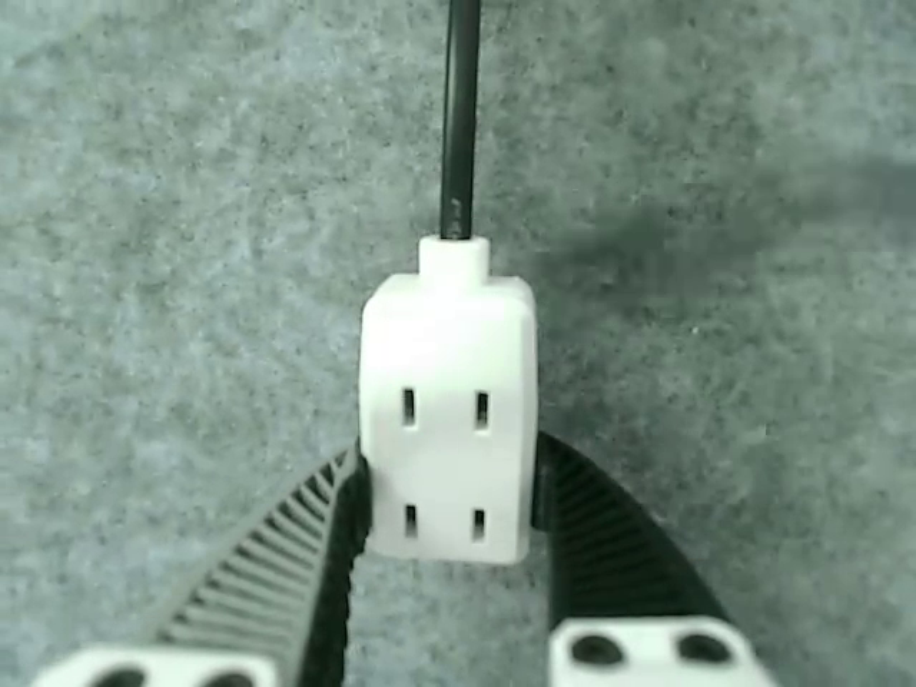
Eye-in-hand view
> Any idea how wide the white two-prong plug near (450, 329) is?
3.0 cm wide.
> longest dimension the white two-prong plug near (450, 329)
About 5.6 cm, I think.
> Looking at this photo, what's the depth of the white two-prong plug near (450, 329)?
It's about 10.7 cm away.
